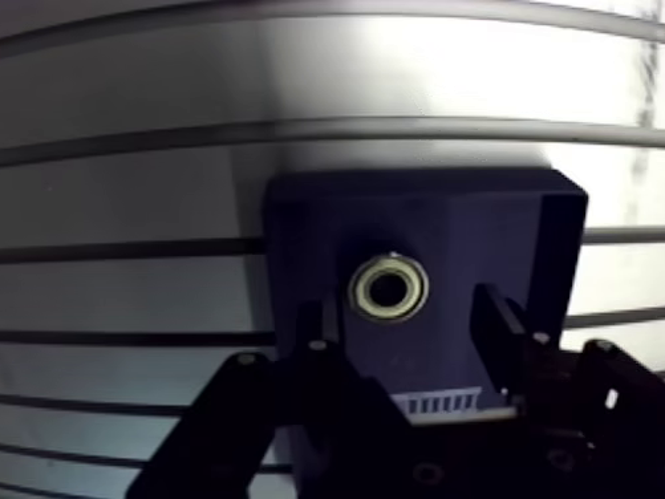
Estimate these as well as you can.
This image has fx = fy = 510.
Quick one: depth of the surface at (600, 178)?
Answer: The camera is 20.9 cm from the surface at (600, 178).
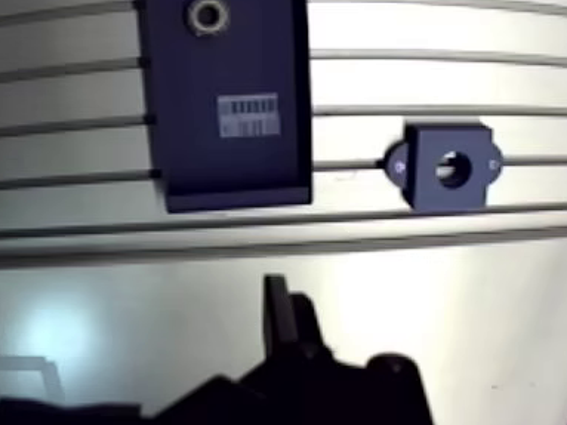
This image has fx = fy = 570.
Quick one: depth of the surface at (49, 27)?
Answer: The camera is 43.2 cm from the surface at (49, 27).
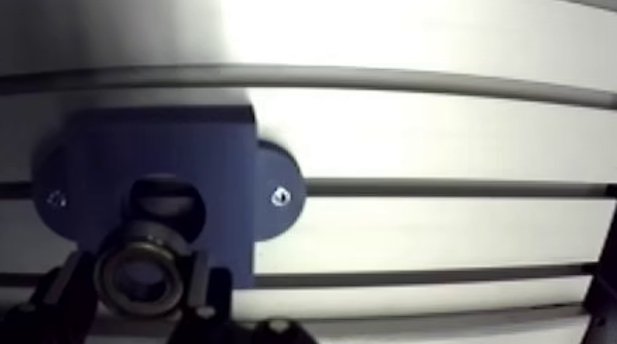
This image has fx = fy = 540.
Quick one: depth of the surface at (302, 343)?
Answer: The camera is 12.1 cm from the surface at (302, 343).
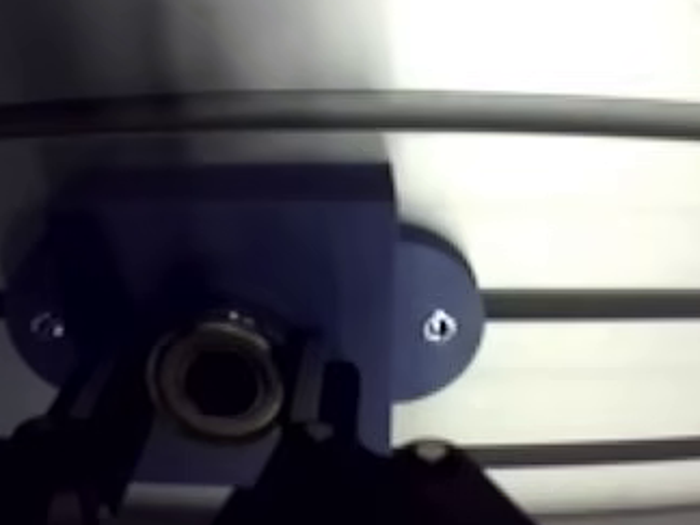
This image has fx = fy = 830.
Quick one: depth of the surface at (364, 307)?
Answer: The camera is 17.7 cm from the surface at (364, 307).
